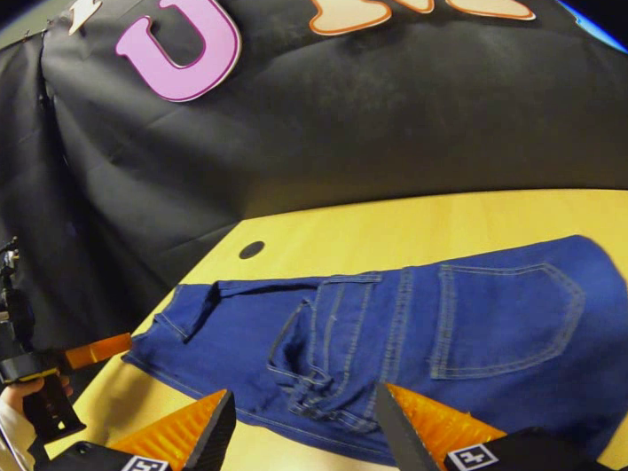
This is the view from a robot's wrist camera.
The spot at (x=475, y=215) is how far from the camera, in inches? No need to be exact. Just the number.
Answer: 15
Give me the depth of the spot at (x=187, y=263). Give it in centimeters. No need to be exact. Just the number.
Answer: 76
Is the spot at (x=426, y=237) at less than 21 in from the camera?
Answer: Yes.
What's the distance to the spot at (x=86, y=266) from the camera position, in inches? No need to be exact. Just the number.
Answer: 25
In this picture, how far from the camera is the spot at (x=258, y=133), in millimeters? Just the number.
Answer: 481
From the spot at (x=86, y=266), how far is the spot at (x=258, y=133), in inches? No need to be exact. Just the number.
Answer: 26
